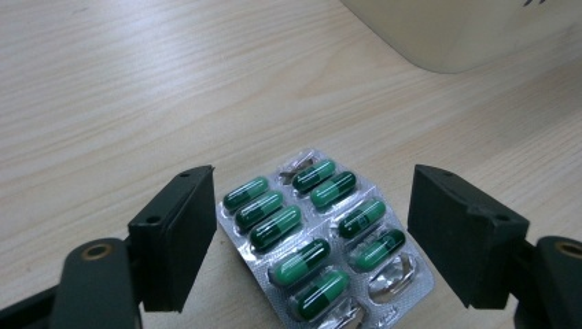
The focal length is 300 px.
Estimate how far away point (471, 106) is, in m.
0.166
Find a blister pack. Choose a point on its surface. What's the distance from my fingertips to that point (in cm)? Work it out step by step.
Where the fingertips would meet: at (317, 181), depth: about 11.2 cm
Blister pack: at (308, 220), depth: about 11.4 cm
Ahead = object depth - fingertip depth = 11.4 - 11.2 = 0.2 cm
Right of the fingertips: about -0.4 cm
Down from the fingertips: about 1.5 cm
Distance = sqrt(ahead^2 + right^2 + down^2) = sqrt(0.2^2 + (-0.4)^2 + 1.5^2) = 1.6 cm
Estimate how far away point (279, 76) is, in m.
0.178
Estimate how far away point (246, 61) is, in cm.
18.5
